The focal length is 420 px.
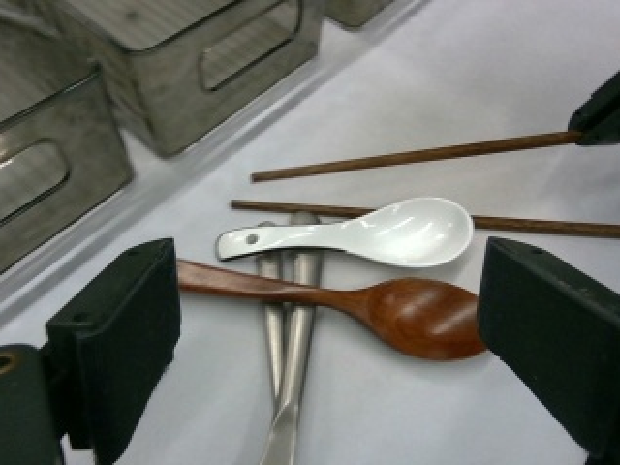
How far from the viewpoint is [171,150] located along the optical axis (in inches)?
9.77

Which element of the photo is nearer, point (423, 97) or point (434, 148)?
point (434, 148)

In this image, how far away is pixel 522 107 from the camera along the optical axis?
308mm

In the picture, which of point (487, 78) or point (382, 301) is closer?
point (382, 301)

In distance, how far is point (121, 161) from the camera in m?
0.22

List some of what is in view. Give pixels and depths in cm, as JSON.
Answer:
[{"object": "white spoon", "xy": [371, 233], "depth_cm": 23.0}, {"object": "wooden spoon", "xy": [390, 312], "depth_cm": 20.2}]

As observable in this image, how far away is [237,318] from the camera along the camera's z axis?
0.688 ft

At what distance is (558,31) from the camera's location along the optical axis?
0.36m

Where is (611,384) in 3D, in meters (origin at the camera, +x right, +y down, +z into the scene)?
(0.047, 0.024, 0.067)

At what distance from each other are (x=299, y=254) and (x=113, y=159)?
0.361ft

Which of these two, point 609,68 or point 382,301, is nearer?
point 382,301

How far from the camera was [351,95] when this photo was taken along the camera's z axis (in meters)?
0.30

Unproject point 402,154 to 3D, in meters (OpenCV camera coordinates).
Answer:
(0.058, -0.050, 0.269)

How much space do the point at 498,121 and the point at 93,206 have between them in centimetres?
27.0

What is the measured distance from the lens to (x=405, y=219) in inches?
9.22

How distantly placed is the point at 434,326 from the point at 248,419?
0.313 feet

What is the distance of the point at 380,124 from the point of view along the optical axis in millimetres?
286

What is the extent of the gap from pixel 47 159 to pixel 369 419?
9.02 inches
